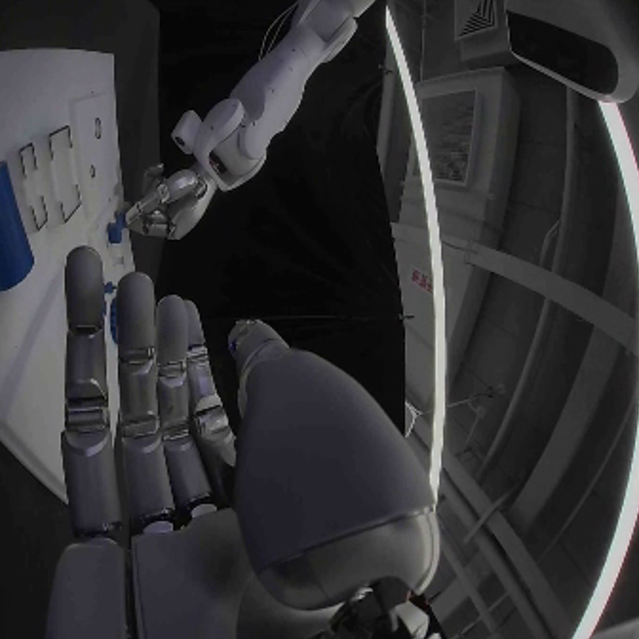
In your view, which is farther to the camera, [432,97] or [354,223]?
[432,97]

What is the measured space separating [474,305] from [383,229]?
6.286ft

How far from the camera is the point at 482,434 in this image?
2.14 metres

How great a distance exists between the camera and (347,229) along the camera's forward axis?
946 mm

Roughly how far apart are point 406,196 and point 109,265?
3386 mm

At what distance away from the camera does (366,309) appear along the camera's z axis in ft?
3.04

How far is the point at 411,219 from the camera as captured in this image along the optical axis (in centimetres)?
306.4

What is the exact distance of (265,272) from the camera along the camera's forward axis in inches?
32.79

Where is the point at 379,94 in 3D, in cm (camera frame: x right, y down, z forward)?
(37.7, -99.6, 125.4)

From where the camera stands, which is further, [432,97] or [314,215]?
[432,97]

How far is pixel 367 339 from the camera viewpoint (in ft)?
2.99

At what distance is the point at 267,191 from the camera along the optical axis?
82.3cm

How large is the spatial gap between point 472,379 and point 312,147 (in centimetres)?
246.8

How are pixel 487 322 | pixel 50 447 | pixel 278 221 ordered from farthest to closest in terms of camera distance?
1. pixel 487 322
2. pixel 278 221
3. pixel 50 447

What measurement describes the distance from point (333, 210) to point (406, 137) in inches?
114.82

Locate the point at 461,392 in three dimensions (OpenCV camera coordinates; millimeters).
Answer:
(1546, 581, 2566)

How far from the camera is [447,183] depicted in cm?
251.2

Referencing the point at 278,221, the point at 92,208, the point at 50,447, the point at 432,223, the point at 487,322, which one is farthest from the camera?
the point at 487,322

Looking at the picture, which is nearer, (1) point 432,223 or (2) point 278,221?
(2) point 278,221

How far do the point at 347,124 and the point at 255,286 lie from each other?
0.76 m

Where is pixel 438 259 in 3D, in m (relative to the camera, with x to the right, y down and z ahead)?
(0.687, -0.279, 1.424)

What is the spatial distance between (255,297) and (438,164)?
2712 mm

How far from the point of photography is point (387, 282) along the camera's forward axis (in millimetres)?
976
